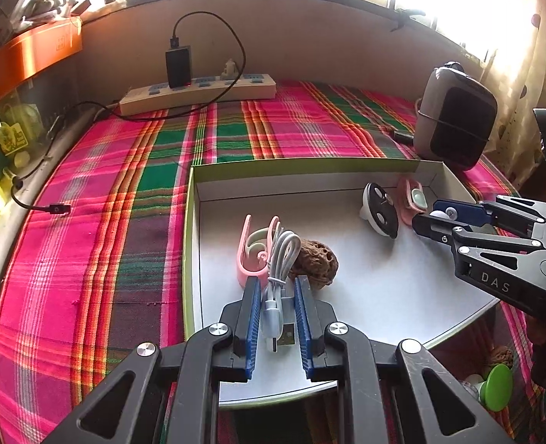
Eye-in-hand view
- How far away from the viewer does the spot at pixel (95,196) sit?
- 18.2 centimetres
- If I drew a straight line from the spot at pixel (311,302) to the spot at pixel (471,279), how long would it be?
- 9.6 centimetres
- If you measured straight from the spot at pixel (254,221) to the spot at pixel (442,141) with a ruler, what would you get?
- 25.7 centimetres
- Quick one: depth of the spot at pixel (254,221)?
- 17.5 centimetres
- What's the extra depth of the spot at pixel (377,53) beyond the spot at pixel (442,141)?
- 16.7 centimetres
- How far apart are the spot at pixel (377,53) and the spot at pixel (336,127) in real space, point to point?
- 31.2 centimetres
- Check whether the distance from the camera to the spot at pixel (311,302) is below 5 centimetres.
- No
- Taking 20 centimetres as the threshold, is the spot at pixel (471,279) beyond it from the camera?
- No
